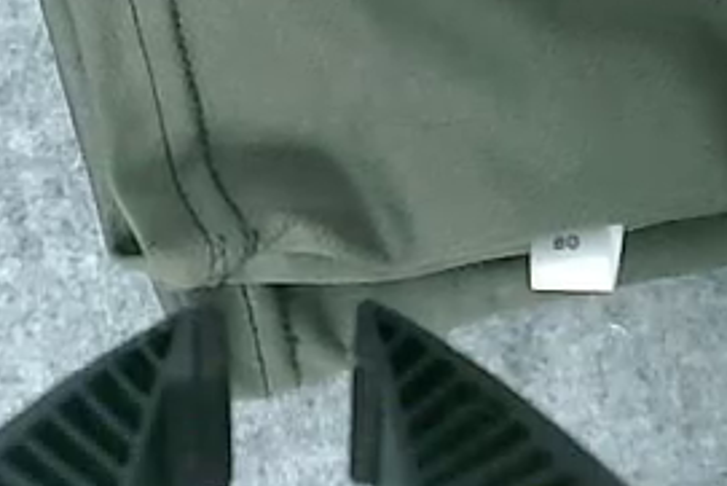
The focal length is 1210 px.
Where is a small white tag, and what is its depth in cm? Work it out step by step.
Position in the image: (583, 256)
Edge pixels: (529, 259), (621, 259)
Size in pixels = 621 - 529 = 92 px
Real size ≈ 1.7 cm
Distance from the camera = focal length * real size / size in pixels = 1210 * 1.7 / 92 = 22.4 cm
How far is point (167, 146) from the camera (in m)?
0.224
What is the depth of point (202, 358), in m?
0.121
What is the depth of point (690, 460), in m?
0.227
